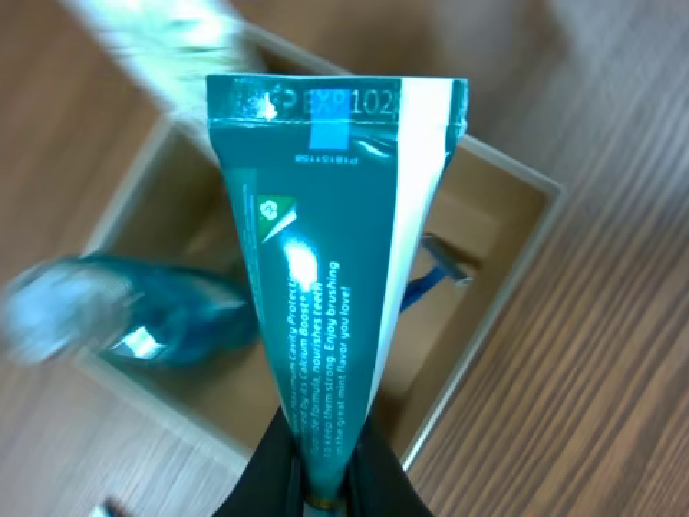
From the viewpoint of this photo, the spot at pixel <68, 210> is 34 cm away.
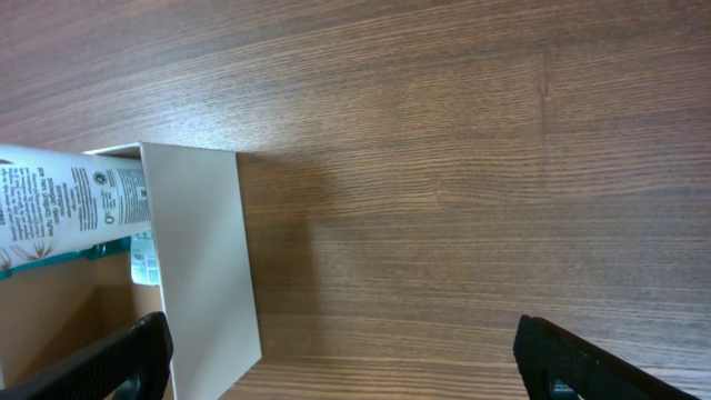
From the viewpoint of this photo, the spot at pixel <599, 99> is 24 cm away.
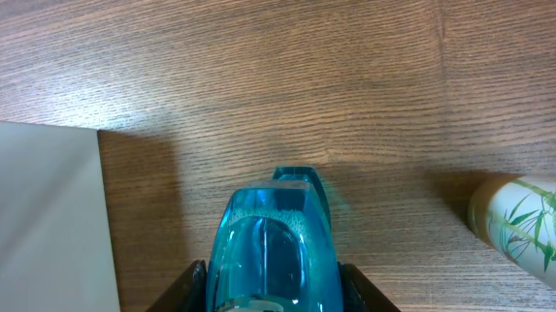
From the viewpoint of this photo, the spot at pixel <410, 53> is 20 cm away.
